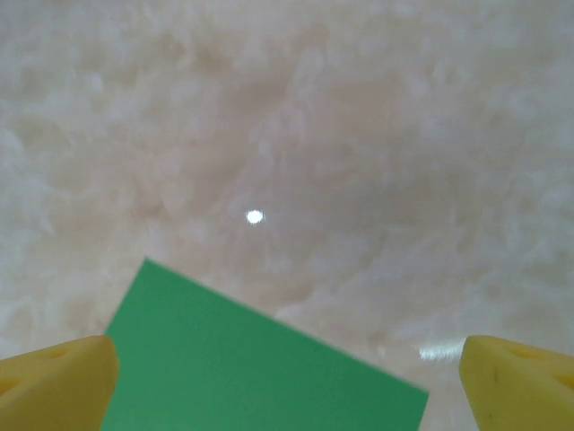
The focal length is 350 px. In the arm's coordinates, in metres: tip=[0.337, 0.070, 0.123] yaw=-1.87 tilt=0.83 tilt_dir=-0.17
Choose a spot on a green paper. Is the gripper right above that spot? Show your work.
Green paper: at (208, 364)
Going straight down, the gripper lands at: (318, 354)
Offset right in the image ≈ -0.064 m
Offset up in the image ≈ -0.005 m
Image right, in the arm's axes = (cos(yaw), sin(yaw)) = (cos(-1.87), sin(-1.87)) = (-0.295, -0.956)
Image up, in the arm's axes = (-sin(yaw), cos(yaw)) = (0.956, -0.295)
Move = offset right × image right + offset up × image up = -0.064 × (-0.295, -0.956) + (-0.005) × (0.956, -0.295) = (0.014, 0.063) m
New position = tip + move = (0.337, 0.070) + (0.014, 0.063) = (0.351, 0.133) m
Distance to move = √(0.014² + 0.063²) = 0.065 m
Lined up (within 0.02 m)? 0.065 ≥ 0.02, so no
